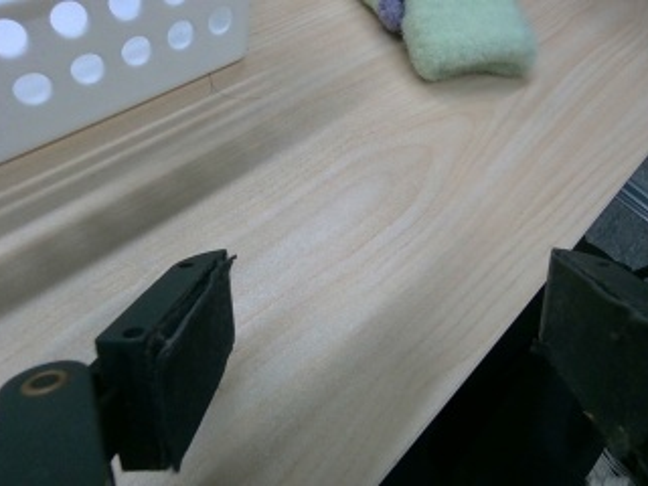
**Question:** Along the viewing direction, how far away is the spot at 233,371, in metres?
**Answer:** roughly 0.114 metres

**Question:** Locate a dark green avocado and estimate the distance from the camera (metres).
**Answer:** not in this picture

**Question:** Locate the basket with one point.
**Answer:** 75,61

